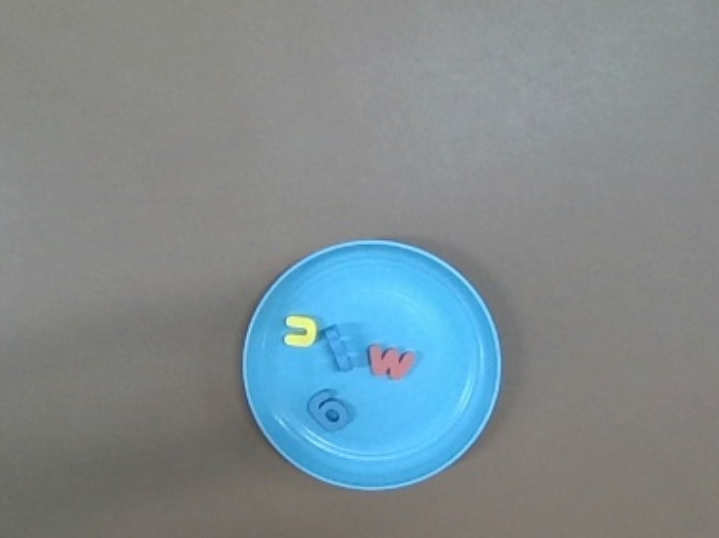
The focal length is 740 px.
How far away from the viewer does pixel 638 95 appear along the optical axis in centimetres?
54.9

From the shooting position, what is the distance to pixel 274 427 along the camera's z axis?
571 millimetres

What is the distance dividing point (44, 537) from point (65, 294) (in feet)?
0.698

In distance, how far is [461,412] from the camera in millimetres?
572

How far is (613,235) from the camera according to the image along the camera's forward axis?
56.2 cm

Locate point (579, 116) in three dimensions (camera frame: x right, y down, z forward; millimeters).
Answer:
(164, -113, 553)

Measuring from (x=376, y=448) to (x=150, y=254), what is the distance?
0.234 meters

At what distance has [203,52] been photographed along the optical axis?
561 millimetres

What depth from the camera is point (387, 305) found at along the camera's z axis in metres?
0.573

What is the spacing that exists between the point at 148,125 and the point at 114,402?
0.221 m

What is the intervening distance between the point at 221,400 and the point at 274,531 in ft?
0.400

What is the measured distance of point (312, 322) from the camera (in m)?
0.570

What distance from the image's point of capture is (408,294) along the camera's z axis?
571 millimetres

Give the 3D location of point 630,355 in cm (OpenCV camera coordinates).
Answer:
(21.6, 6.9, 57.2)

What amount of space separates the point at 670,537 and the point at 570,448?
120mm

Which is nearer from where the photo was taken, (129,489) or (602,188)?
(602,188)

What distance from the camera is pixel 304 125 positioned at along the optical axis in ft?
1.850

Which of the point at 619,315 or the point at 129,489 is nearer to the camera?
the point at 619,315

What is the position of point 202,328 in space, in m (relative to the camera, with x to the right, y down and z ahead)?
(-0.124, 0.048, 0.586)

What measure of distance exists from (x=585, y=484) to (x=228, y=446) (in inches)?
11.67
